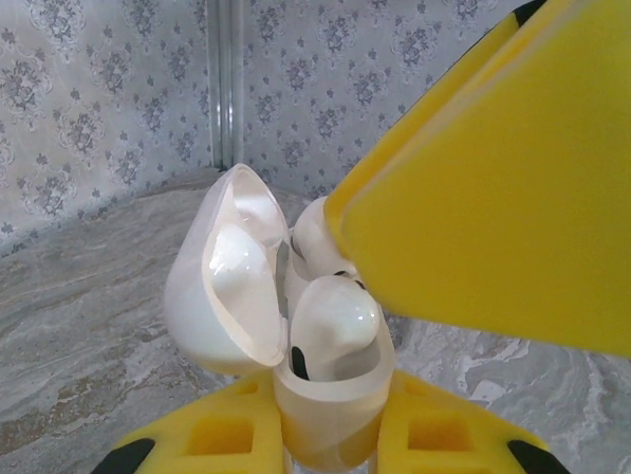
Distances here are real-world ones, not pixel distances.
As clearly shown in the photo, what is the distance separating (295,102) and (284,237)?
61.5 cm

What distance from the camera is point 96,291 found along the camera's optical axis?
418 mm

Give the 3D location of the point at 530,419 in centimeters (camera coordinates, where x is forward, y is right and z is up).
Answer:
(33.2, 17.6, -14.9)

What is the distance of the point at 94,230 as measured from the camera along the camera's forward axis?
0.514m

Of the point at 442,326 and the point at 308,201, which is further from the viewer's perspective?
the point at 308,201

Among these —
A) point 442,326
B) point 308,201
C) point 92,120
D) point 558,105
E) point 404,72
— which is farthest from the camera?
point 308,201

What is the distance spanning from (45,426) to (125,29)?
46.7 centimetres

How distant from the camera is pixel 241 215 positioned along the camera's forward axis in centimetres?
9.3

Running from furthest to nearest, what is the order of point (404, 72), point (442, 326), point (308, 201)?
point (308, 201)
point (404, 72)
point (442, 326)

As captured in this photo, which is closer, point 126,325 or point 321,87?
point 126,325

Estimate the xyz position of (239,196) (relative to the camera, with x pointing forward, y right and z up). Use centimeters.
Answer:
(9.3, -1.7, 0.9)

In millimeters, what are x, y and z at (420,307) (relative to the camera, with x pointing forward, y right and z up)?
(49, 12, -8)

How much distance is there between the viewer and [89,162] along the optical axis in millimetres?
541

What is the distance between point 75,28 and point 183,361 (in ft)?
1.309

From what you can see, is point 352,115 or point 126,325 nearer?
point 126,325

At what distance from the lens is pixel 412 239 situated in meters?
0.046

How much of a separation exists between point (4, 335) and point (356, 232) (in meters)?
0.422

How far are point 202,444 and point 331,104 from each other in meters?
0.626

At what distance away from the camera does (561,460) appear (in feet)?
0.992

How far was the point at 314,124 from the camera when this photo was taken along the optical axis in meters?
0.673

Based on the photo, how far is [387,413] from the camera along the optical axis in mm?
68

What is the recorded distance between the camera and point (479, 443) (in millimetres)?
59
